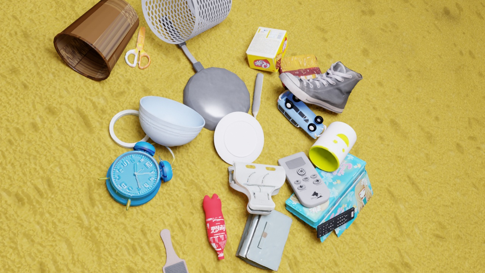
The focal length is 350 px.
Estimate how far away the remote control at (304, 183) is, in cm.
84.9
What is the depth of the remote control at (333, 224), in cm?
82.9
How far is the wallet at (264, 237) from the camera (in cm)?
79.3
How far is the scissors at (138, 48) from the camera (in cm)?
88.9
